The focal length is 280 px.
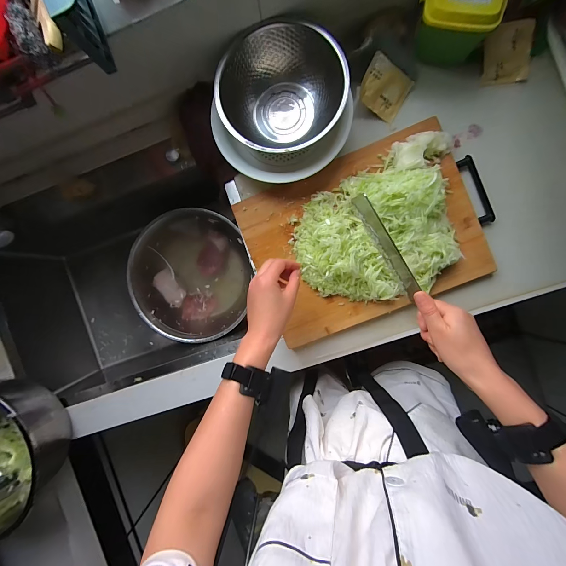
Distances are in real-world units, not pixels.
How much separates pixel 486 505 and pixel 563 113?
0.622 meters

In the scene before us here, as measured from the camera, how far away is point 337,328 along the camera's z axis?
1.702ft

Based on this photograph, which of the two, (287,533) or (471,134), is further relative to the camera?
(471,134)

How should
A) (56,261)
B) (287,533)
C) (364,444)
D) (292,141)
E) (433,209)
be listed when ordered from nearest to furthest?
(287,533) → (364,444) → (433,209) → (292,141) → (56,261)

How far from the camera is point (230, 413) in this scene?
32.9cm

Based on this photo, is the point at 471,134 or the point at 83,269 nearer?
the point at 471,134

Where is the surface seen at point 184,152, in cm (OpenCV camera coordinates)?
(-19.3, -25.6, 54.2)

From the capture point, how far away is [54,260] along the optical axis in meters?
0.758

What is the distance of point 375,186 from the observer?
1.554 feet

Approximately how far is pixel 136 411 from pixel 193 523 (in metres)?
0.376

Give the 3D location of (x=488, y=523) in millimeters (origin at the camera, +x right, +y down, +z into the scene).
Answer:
(164, 193, 222)

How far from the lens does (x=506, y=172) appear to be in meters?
0.521

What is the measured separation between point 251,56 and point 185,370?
0.587m

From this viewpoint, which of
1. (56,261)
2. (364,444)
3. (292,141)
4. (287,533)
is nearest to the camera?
(287,533)

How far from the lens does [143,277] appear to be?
0.676 metres

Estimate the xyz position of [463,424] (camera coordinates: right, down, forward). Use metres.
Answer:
(0.224, 0.175, 0.343)

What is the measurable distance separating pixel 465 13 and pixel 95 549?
1.311m

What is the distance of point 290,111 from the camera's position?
509 mm

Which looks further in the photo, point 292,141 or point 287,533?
point 292,141

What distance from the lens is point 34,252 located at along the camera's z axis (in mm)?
698

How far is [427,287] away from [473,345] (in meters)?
0.171

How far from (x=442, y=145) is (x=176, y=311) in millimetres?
655

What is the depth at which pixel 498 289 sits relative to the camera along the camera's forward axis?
50.4cm
